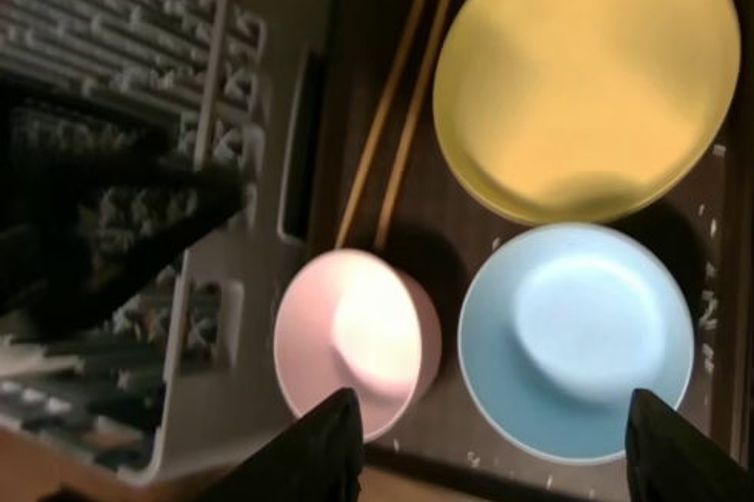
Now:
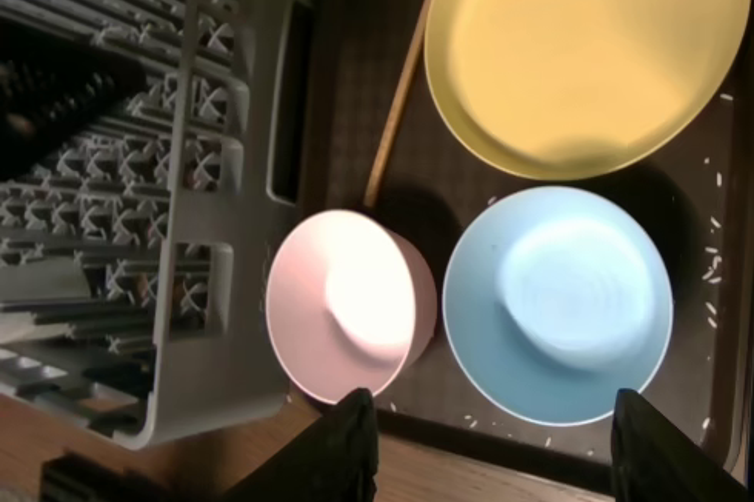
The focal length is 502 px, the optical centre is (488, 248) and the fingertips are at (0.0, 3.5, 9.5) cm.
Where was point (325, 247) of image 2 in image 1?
[333, 285]
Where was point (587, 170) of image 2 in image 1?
[590, 213]
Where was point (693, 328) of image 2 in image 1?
[696, 366]
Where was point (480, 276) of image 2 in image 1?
[495, 311]
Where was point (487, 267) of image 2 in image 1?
[501, 302]
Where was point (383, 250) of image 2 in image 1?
[391, 288]
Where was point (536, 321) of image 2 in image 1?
[551, 354]
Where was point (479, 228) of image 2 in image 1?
[494, 265]
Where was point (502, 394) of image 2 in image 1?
[511, 426]
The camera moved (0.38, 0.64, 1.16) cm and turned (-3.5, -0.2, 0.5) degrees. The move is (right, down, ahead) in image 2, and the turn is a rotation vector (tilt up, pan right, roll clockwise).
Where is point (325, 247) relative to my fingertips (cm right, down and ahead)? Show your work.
In image 1: (333, 285)
Lens distortion: small
Corrected for the turn = (333, 285) rotated by (3.5, 0.2, -0.5) degrees = (336, 256)
Parallax in x = 336 - 325 = 11 px
Pixels from centre = 336 - 488 = -152 px
Depth = (focal length · move right - pixels from centre · move ahead) / parallax = (502 · 0.38 - (-152) · 1.16) / 11 = (190.76 - (-176.32)) / 11 = 367.08 / 11 = 33.4 cm
Right of the camera = (x - centre x) · depth / focal length = (325 - 488) · 33.4 / 502 = -10.8 cm
Down from the camera = (y - centre y) · depth / focal length = (247 - 248) · 33.4 / 502 = -0.1 cm
From the fingertips = (right, down, depth) - fingertips = (-10.8, -0.1, 33.4) - (0.0, 3.5, 9.5) = (-10.8, -3.6, 23.9) cm
Would the fingertips close on that exact spot? no
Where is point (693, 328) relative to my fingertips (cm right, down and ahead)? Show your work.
In image 1: (696, 366)
Lens distortion: small
Corrected for the turn = (696, 366) rotated by (3.5, 0.2, -0.5) degrees = (696, 332)
Parallax in y = 332 - 328 = 4 px, too small to triangulate
Depth by eye ≈ 26.5 cm
Right of the camera = (x - centre x) · depth / focal length = (693 - 488) · 26.5 / 502 = 10.8 cm
Down from the camera = (y - centre y) · depth / focal length = (328 - 248) · 26.5 / 502 = 4.2 cm
From the fingertips = (right, down, depth) - fingertips = (10.8, 4.2, 26.5) - (0.0, 3.5, 9.5) = (10.8, 0.7, 17.0) cm
Would the fingertips close on that exact spot? no
